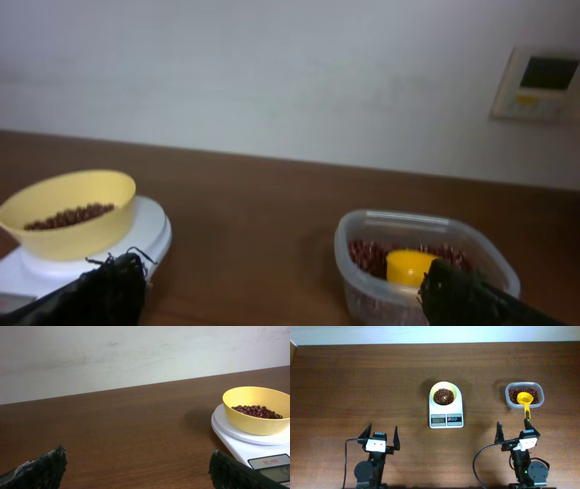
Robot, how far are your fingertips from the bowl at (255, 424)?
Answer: The separation between the fingertips and the bowl at (255, 424) measures 10 in.
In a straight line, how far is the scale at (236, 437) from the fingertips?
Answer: Measured at the fingertips, my distance to the scale at (236, 437) is 11 in.
